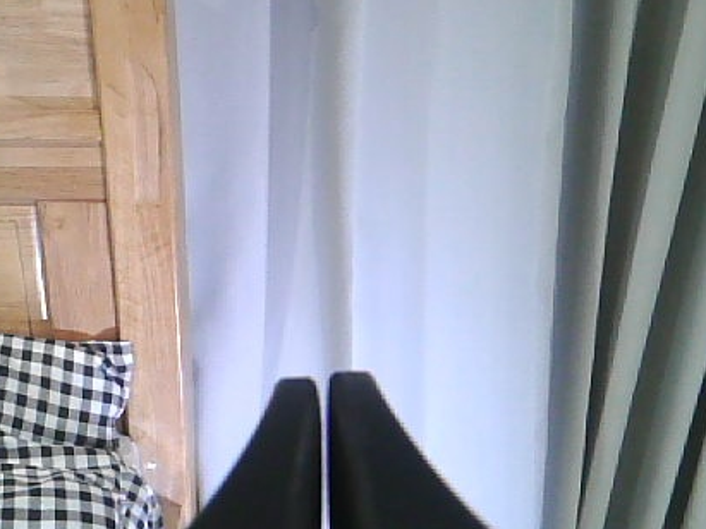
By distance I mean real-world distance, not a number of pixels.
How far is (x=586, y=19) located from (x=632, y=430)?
0.570 m

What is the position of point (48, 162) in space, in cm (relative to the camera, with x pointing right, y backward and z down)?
(-27.2, -75.0, -9.1)

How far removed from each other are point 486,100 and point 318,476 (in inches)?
31.49

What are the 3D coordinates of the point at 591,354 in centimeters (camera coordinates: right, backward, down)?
(29.3, -107.5, 11.0)

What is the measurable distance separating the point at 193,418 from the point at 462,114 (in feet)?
1.382

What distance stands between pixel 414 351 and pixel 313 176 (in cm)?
22.7

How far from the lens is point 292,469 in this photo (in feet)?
0.296

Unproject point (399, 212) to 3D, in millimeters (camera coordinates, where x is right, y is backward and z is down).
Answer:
(48, -884, -55)

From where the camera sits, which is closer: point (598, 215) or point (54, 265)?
point (54, 265)

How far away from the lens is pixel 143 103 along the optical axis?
723 mm

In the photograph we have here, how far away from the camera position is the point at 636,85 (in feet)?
3.226

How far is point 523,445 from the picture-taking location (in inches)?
38.71

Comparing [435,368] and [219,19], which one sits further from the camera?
[435,368]

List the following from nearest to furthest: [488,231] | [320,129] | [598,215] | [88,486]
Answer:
[88,486], [320,129], [488,231], [598,215]

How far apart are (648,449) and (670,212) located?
1.156 feet

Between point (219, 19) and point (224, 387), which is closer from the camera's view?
point (219, 19)

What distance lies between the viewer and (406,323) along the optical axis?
3.048 ft

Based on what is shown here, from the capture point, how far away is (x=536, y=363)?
0.953 m

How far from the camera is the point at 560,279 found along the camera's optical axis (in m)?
1.030

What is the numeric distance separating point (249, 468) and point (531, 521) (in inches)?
38.87

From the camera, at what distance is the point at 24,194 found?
0.762 metres

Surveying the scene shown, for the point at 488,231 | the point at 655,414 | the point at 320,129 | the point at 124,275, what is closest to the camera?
the point at 124,275

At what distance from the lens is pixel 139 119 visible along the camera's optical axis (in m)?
0.729
